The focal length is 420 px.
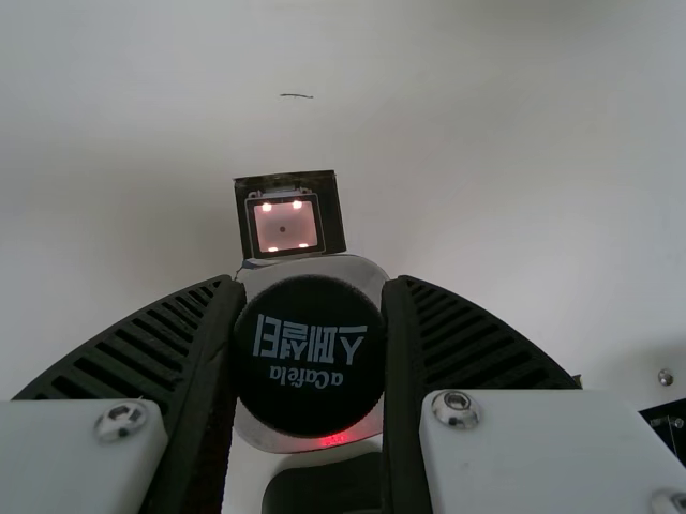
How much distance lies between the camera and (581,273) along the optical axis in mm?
328

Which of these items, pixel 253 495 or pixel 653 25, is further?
pixel 653 25

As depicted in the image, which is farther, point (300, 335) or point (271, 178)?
point (271, 178)

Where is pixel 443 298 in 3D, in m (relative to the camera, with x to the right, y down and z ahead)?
(0.026, 0.013, 0.110)

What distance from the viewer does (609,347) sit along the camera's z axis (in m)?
0.327

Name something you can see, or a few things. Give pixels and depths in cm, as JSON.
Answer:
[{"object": "lit scanner", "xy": [287, 222], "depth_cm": 28.7}]

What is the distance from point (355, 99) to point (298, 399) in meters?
0.254

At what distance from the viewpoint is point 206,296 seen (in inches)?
4.42

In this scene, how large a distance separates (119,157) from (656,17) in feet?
1.509

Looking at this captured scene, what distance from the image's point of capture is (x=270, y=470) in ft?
0.880

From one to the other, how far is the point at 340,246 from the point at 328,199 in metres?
0.034

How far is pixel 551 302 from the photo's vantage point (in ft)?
1.052

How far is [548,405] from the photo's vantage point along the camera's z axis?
0.068 m

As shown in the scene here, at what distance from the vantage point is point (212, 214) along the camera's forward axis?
0.279 m

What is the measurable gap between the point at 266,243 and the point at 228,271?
0.031 m

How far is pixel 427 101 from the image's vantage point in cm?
31.8

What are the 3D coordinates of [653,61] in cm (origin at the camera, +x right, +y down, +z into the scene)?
(27.3, -16.6, 36.4)

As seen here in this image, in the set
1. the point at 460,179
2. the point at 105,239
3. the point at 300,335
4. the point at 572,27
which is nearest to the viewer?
the point at 300,335
